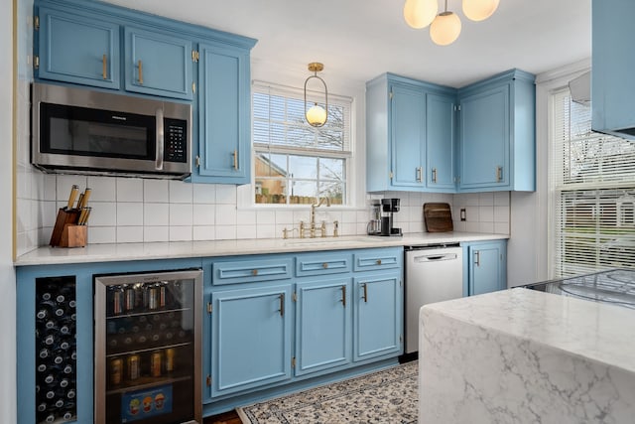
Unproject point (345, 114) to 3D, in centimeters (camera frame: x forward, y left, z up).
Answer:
(357, -26, 90)

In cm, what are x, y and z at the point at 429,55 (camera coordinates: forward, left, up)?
(297, -86, 121)

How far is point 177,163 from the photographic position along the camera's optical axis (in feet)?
7.82

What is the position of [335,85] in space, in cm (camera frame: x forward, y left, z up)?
(345, -16, 113)

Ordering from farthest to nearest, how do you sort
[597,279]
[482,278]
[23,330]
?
1. [482,278]
2. [23,330]
3. [597,279]

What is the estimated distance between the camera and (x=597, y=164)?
3041mm

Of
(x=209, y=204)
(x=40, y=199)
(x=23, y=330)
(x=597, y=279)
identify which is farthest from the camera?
(x=209, y=204)

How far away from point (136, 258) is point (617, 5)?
2010mm

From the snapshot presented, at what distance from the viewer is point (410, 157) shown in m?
3.53

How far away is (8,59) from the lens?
5.19 ft

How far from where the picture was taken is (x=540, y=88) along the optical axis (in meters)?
3.41

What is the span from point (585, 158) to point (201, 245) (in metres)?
3.06

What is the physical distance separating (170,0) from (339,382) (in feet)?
8.58

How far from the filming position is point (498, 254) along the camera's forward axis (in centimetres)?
354

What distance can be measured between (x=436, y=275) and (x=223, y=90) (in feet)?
6.96

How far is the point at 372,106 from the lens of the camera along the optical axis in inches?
139

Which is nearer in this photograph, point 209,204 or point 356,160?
point 209,204

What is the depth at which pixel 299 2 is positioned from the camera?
2213mm

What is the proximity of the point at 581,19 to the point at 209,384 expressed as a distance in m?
3.13

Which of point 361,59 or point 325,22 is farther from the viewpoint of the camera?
point 361,59

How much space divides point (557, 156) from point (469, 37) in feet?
4.65

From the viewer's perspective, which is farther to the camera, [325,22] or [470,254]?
[470,254]

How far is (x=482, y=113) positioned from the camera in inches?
141
